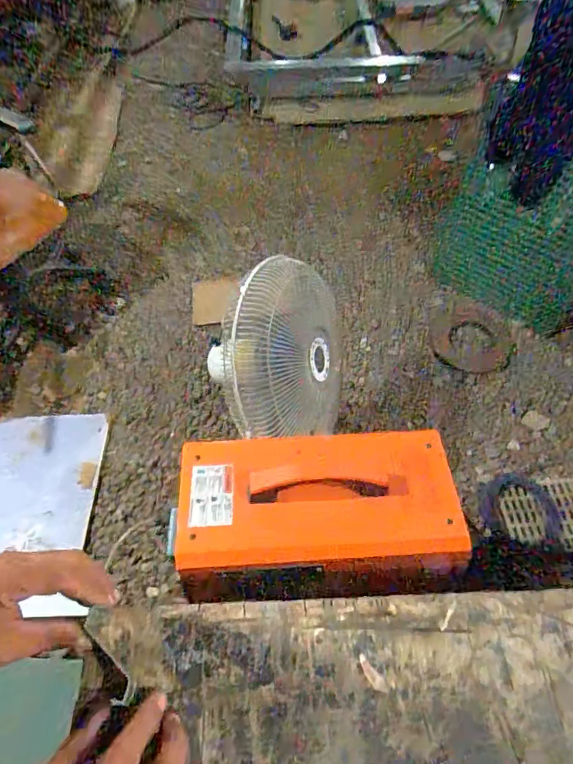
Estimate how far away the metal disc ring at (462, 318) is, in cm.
153.1
